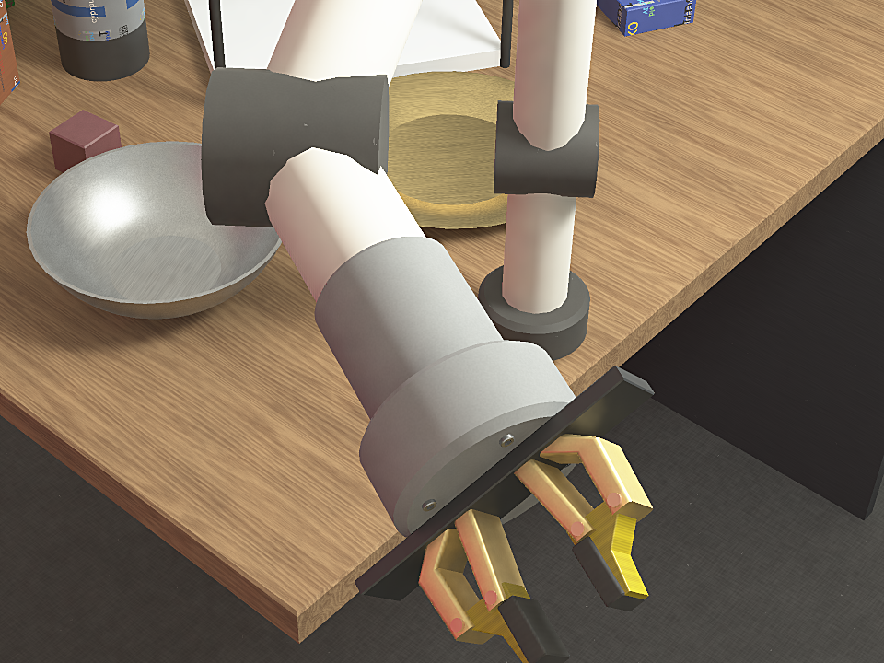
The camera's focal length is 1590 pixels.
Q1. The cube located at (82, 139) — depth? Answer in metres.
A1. The camera is 1.23 meters from the cube located at (82, 139).

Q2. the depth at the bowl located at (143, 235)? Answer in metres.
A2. That's 1.19 meters.

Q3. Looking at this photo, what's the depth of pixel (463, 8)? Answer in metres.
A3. Roughly 1.42 meters from the viewpoint.

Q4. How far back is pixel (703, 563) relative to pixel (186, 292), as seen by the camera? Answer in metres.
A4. 0.73 meters behind.

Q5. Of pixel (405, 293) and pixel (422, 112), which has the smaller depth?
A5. Pretty sure it's pixel (405, 293).

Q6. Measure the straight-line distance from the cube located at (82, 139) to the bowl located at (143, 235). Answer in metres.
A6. roughly 0.10 meters

